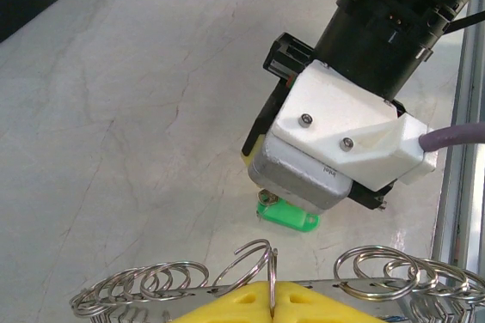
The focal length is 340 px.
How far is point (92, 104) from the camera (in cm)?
28.9
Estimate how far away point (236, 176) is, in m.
0.271
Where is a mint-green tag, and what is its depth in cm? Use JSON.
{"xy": [287, 216], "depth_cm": 25.0}
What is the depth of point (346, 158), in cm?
13.6
